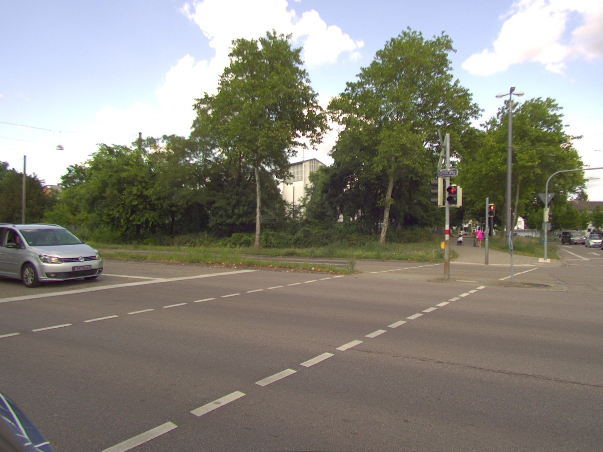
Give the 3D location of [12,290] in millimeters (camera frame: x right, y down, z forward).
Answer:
(-7148, 1561, 9463)

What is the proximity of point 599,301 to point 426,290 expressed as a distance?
350cm

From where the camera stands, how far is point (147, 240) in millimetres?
32798

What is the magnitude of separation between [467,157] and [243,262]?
1680 centimetres

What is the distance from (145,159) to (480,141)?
1044 inches

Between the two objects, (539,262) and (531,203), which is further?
(531,203)

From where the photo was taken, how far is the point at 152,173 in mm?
32441

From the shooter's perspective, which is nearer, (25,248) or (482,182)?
(25,248)

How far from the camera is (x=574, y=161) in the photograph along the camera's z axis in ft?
96.6

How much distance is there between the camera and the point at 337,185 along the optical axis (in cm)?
3287

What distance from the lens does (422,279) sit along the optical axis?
36.6ft

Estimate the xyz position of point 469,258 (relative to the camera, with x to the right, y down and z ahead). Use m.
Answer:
(9.85, 1.85, 21.89)

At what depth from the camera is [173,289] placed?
30.9ft

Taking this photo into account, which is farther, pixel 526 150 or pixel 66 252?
pixel 526 150

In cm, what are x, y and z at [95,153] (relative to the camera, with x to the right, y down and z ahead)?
(-1864, -638, 3451)

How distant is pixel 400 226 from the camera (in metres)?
35.8

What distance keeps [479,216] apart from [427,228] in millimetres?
41025

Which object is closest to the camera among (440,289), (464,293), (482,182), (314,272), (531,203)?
(464,293)

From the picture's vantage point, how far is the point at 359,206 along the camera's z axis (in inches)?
1320

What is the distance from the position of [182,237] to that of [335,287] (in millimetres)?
26463

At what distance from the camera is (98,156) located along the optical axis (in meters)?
34.5

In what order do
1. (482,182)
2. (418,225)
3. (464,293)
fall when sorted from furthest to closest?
1. (418,225)
2. (482,182)
3. (464,293)

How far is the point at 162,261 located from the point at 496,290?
503 inches
